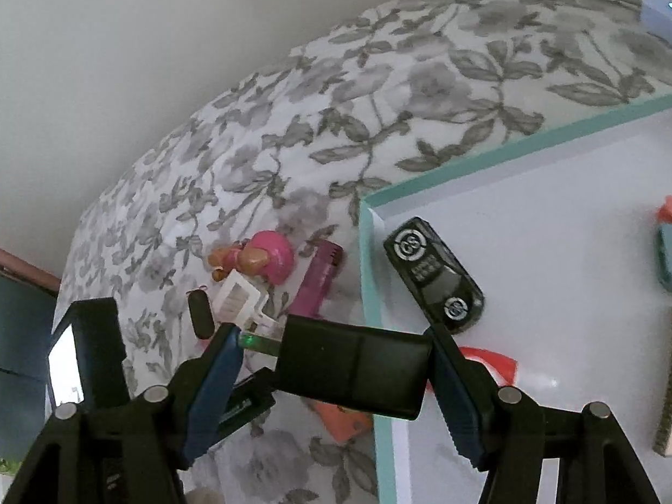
- width (the black toy car @ (434, 275)): 31 millimeters
- the teal-edged white tray @ (369, 270) z-depth: 192 millimeters
- the black toy car @ (434, 275) or the black rectangular box @ (356, 368) in front: The black rectangular box
